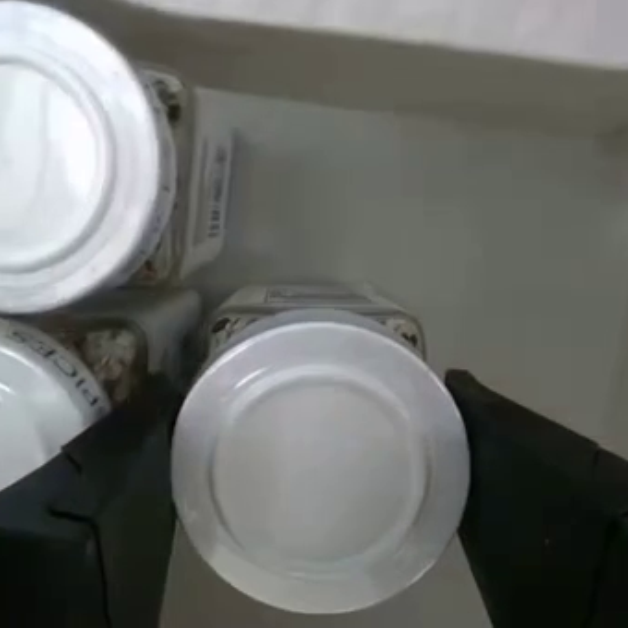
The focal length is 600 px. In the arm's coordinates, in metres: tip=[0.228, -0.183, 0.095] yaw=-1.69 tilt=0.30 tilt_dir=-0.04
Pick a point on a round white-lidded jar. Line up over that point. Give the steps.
Round white-lidded jar: at (322, 453)
Where the gripper would land: (306, 405)
Error right in the image ~ 0.001 m
Error up in the image ~ -0.002 m
Image right, in the arm's axes = (cos(yaw), sin(yaw)) = (cos(-1.69), sin(-1.69)) = (-0.119, -0.993)
Image up, in the arm's axes = (-sin(yaw), cos(yaw)) = (0.993, -0.119)
Move = error right * image right + error up * image up = 0.001 * (-0.119, -0.993) + (-0.002) * (0.993, -0.119) = (-0.002, -0.001) m
New position = tip + move = (0.228, -0.183) + (-0.002, -0.001) = (0.226, -0.184) m
Distance to move = sqrt((-0.002)**2 + (-0.001)**2) = 0.002 m
Already lined up (within 0.02 m)? 0.002 < 0.02, so yes
